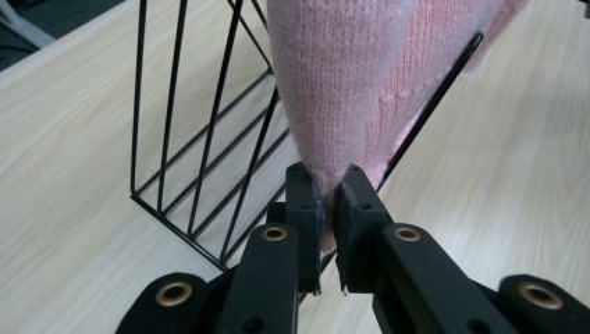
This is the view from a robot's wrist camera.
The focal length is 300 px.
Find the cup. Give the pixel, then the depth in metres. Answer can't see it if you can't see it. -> can't see it
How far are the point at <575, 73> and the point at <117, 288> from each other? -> My estimate is 0.540 meters.
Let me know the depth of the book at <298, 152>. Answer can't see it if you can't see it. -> can't see it
